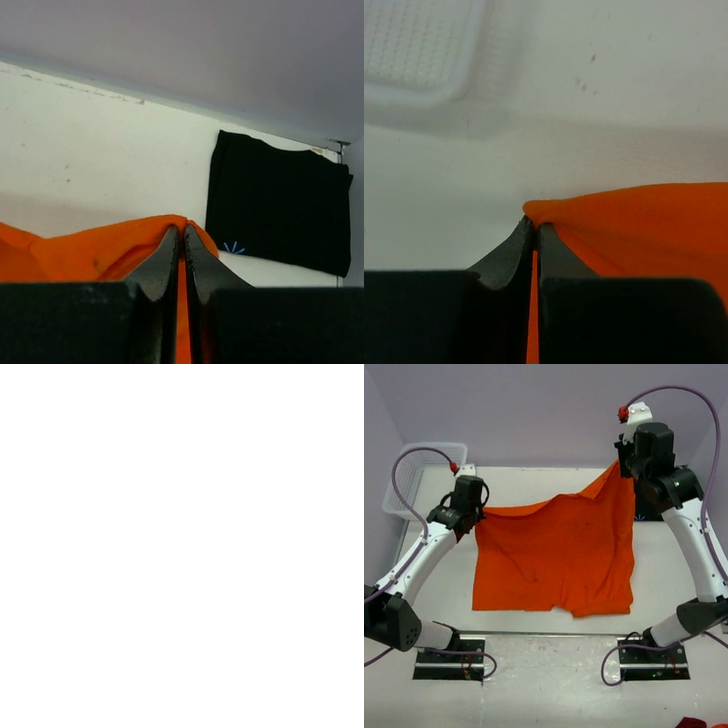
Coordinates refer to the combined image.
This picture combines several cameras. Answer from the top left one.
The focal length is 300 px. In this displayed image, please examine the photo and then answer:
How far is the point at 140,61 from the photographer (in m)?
0.56

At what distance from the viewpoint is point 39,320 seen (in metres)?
0.03

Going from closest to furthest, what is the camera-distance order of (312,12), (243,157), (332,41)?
1. (312,12)
2. (332,41)
3. (243,157)

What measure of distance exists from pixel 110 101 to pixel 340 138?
1.694 feet

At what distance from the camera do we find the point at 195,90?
0.60 meters

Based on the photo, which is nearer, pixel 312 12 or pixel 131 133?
pixel 312 12

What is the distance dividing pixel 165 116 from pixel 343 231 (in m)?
0.42

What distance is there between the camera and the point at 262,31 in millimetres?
455

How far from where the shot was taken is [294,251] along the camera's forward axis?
1.806ft

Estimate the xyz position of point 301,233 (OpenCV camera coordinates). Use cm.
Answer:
(22.6, 9.7, 55.8)

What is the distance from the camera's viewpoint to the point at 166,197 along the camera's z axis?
1.842 ft

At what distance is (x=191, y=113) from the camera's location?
24.92 inches

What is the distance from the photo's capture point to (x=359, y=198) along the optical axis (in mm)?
613

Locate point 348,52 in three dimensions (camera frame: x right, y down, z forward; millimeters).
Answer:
(261, -204, 461)

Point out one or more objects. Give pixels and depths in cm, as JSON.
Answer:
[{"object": "folded black cloth t-shirt", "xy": [278, 205], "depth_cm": 56.9}]

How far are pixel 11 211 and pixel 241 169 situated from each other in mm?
418

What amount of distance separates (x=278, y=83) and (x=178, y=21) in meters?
0.21

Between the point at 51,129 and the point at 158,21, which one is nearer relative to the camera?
the point at 158,21
